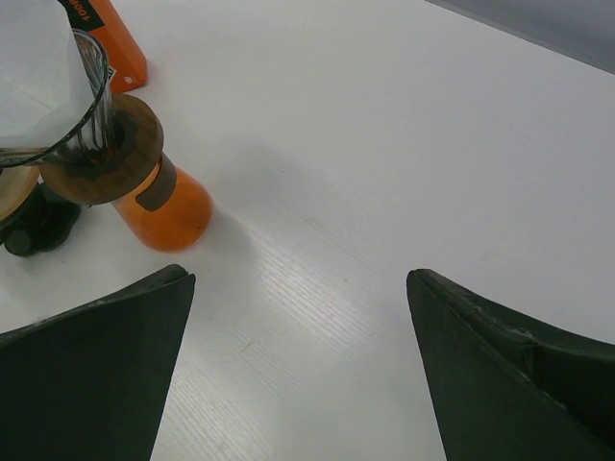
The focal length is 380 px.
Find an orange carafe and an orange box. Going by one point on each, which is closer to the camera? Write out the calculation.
Orange carafe: pixel (169, 228), depth ≈ 37.7 cm
Orange box: pixel (94, 16), depth ≈ 41.9 cm
Depths: 37.7 < 41.9
Closer: orange carafe
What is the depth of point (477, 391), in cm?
9.1
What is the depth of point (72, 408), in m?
0.074
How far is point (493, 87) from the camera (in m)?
0.439
